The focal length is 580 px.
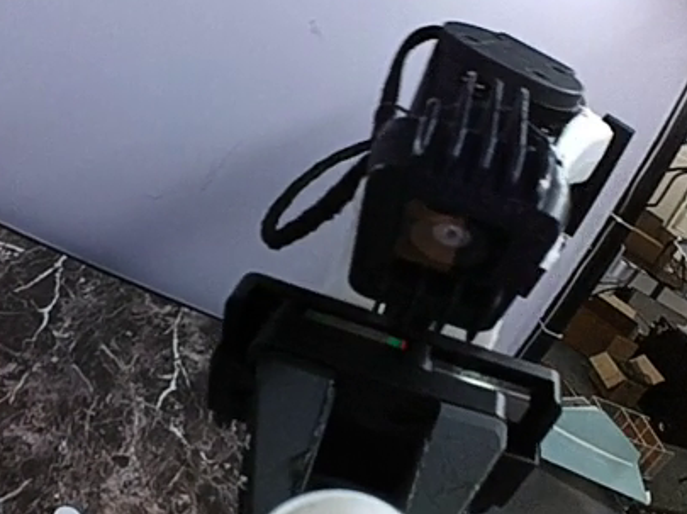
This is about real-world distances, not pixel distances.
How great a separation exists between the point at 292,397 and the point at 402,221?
58 mm

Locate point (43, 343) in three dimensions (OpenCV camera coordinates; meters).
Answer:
(-0.321, 0.094, 0.563)

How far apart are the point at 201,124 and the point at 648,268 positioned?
0.701 m

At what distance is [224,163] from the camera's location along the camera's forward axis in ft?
2.446

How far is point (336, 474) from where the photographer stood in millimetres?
173

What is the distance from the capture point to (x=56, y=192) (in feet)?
2.454

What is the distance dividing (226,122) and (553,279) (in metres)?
0.531

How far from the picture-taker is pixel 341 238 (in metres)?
0.790

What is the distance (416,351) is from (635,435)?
316.0 centimetres

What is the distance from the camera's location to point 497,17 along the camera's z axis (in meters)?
0.678

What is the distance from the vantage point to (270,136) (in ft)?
2.407

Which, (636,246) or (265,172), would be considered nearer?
(265,172)

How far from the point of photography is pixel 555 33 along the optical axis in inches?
27.08

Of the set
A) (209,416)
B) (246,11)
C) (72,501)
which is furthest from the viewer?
(246,11)

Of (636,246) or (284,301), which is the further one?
(636,246)

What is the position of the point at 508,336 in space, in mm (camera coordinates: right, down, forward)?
(263, 127, 903)

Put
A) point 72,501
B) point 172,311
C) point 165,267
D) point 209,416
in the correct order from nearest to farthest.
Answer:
1. point 72,501
2. point 209,416
3. point 172,311
4. point 165,267

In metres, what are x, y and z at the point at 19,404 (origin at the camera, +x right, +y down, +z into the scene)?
(-0.304, 0.141, 0.479)

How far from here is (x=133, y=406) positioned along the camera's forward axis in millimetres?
558

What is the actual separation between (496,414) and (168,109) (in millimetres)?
663

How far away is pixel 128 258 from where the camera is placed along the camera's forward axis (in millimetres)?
796

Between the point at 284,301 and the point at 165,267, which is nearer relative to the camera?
the point at 284,301

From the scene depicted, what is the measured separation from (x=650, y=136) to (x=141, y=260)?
0.755m
